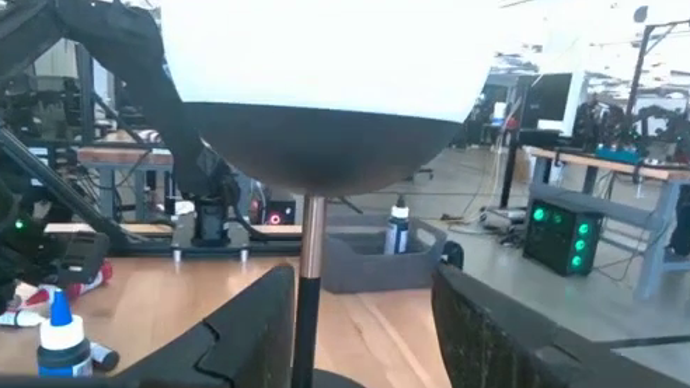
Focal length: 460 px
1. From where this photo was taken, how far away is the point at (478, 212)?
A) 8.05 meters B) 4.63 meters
B)
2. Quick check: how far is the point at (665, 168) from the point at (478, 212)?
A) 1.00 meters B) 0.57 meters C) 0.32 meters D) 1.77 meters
D)
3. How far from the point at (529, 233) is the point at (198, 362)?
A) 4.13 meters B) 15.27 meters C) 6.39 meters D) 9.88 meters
A)
